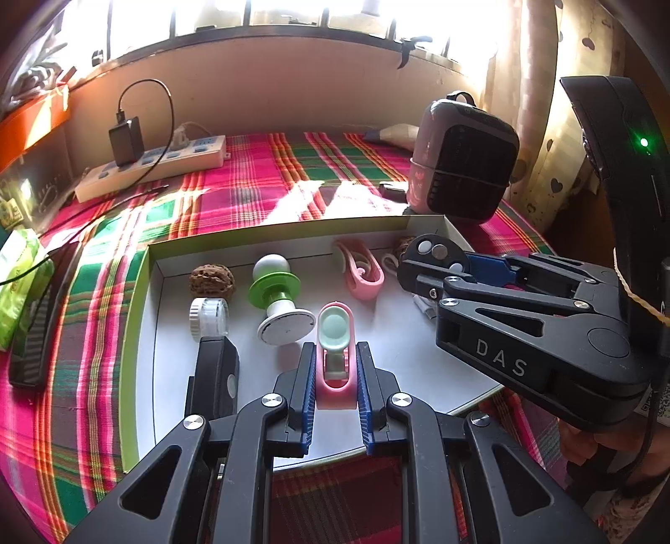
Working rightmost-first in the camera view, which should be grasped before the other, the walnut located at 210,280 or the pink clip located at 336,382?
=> the pink clip
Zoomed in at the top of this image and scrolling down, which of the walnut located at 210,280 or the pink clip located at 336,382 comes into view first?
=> the walnut
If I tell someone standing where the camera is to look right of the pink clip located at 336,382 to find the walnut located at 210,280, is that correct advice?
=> no
